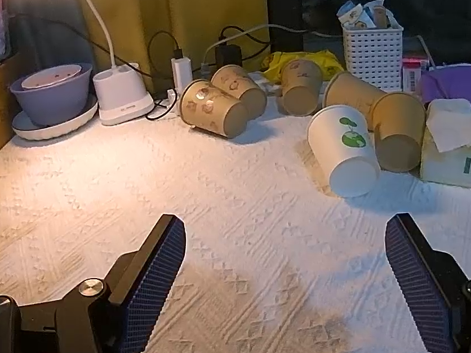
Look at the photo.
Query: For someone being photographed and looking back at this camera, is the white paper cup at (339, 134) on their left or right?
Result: left
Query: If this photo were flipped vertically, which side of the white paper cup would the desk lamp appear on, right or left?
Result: left
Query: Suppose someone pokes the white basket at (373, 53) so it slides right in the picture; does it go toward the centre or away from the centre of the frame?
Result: away from the centre
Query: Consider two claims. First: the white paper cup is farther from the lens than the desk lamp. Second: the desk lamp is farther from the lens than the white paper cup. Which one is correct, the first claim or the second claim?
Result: the second claim
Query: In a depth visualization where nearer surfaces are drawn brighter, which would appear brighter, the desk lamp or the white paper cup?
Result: the white paper cup
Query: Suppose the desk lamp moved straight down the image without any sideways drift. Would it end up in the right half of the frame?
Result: no
